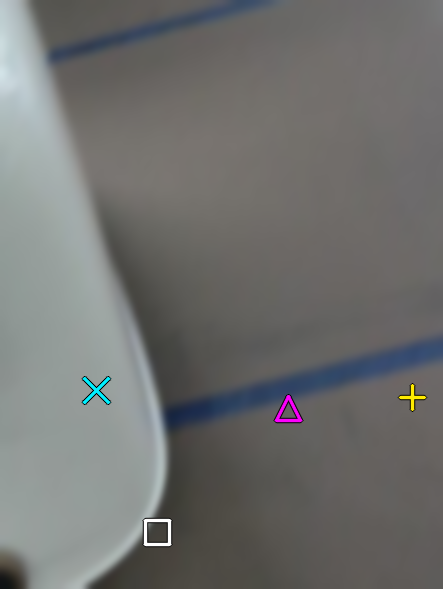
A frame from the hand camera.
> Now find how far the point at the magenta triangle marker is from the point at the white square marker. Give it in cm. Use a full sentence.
The point at the magenta triangle marker lies at a distance from the point at the white square marker of about 6.2 centimeters.
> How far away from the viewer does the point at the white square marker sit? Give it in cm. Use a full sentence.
The point at the white square marker appears at a camera distance of 27.2 centimeters.
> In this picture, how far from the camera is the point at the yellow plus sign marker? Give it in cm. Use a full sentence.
The distance between the camera and the point at the yellow plus sign marker comes out to 28.9 centimeters.
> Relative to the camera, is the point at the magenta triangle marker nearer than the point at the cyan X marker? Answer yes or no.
no
